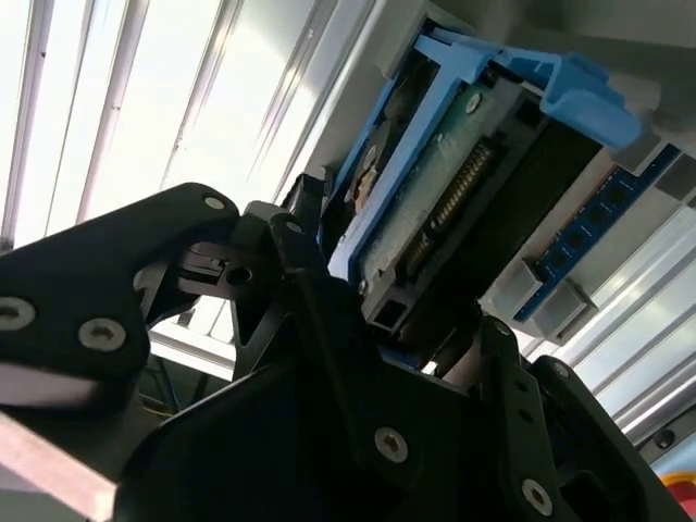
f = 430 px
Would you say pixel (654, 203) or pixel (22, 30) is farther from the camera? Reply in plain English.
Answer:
In terms of distance to the camera, between pixel (654, 203) and pixel (22, 30) the larger belongs to pixel (654, 203).
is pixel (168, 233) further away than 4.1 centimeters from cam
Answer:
yes
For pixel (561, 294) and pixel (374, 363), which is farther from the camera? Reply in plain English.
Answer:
Given pixel (561, 294) and pixel (374, 363), the farther one from the lens is pixel (561, 294).
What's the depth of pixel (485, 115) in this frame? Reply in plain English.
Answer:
Pixel (485, 115) appears at a camera distance of 9.4 centimeters.
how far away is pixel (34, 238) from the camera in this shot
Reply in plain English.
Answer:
Measured from the camera, pixel (34, 238) is 27.2 centimeters away.
